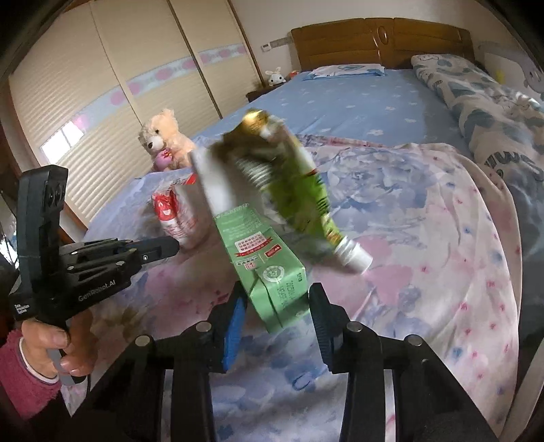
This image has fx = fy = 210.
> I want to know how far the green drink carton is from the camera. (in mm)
104 millimetres.
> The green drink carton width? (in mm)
31 millimetres.
